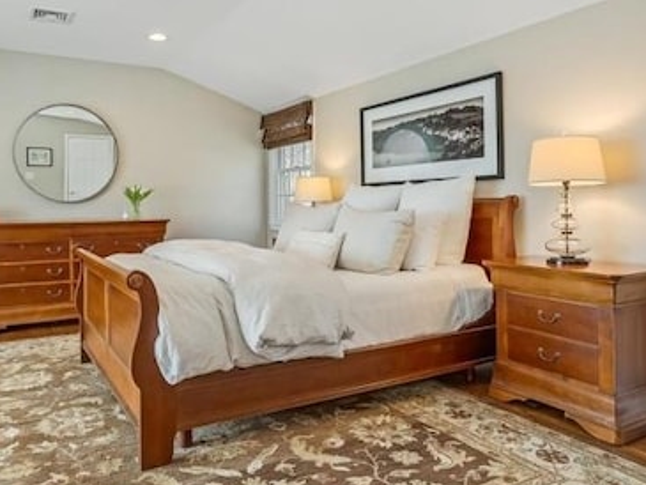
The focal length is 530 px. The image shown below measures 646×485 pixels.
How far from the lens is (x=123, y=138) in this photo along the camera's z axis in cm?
517

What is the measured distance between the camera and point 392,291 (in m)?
2.88

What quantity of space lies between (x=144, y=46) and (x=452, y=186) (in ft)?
10.0

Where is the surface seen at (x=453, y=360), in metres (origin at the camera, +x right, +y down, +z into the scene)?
(0.73, 0.66, 3.17)

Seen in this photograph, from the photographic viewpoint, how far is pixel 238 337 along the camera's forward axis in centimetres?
234

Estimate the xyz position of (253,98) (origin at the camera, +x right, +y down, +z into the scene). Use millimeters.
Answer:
(-756, -1563, 5628)

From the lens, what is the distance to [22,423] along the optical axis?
2.54m

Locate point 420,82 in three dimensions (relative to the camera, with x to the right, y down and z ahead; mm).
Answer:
(727, -1223, 4051)

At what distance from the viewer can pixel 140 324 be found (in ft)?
6.91

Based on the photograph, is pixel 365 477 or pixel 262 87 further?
pixel 262 87

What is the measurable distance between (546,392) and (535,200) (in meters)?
1.17

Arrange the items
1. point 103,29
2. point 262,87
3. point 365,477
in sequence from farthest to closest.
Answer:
point 262,87, point 103,29, point 365,477

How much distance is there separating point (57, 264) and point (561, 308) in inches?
153

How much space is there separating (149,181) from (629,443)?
4.49 m

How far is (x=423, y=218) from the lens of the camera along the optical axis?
11.2 ft

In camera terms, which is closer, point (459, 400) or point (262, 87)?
point (459, 400)

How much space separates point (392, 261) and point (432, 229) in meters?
0.38

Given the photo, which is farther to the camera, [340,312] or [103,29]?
[103,29]

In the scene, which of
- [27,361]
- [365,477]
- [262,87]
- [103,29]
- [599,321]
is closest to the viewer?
[365,477]

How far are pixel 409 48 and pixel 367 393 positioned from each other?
2.45 metres

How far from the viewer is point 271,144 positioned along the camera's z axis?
19.2 ft

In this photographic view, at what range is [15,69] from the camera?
461 cm

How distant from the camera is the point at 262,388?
8.03 feet
